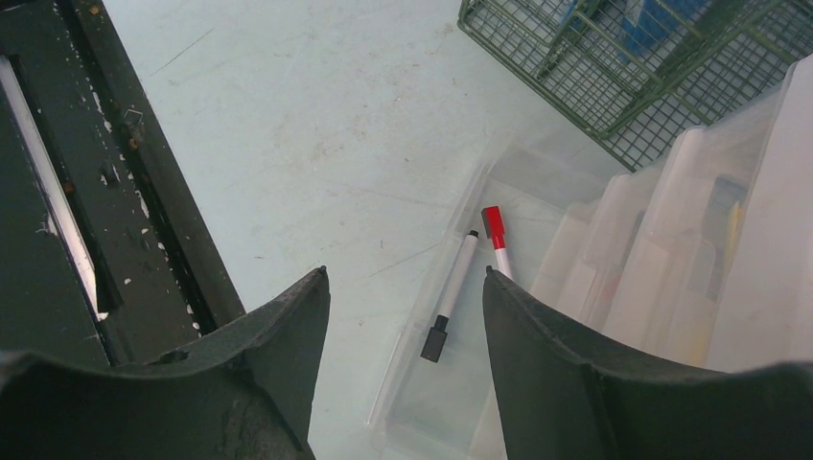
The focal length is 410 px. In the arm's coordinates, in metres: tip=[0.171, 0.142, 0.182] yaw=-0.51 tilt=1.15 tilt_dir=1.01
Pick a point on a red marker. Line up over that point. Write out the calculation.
Red marker: pixel (492, 219)
Going straight down, the gripper lands at: (383, 310)
Offset right in the image ≈ 0.083 m
Offset up in the image ≈ 0.068 m
Image right, in the arm's axes = (cos(yaw), sin(yaw)) = (cos(-0.51), sin(-0.51)) = (0.873, -0.488)
Image up, in the arm's axes = (-sin(yaw), cos(yaw)) = (0.488, 0.873)
Move = offset right × image right + offset up × image up = 0.083 × (0.873, -0.488) + 0.068 × (0.488, 0.873) = (0.106, 0.019) m
New position = tip + move = (0.171, 0.142) + (0.106, 0.019) = (0.277, 0.161) m
Length of the move = √(0.106² + 0.019²) = 0.108 m
Lined up before the move (within 0.02 m)? 0.108 ≥ 0.02, so no
